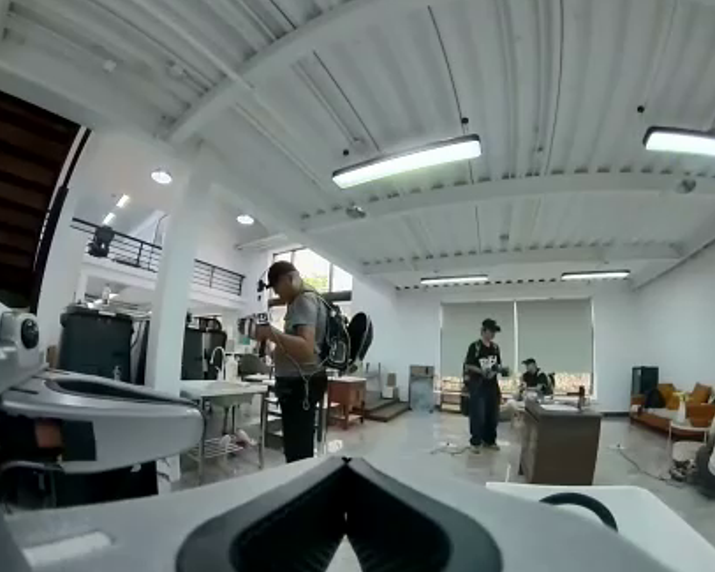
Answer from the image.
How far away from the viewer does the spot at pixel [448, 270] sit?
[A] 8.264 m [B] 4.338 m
[B]
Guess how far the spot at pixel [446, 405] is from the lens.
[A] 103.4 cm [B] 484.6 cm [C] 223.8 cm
[B]
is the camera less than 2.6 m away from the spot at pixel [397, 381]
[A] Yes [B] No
[B]
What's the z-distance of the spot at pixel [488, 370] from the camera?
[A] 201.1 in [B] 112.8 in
[B]
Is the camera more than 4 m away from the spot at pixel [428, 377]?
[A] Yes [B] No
[A]
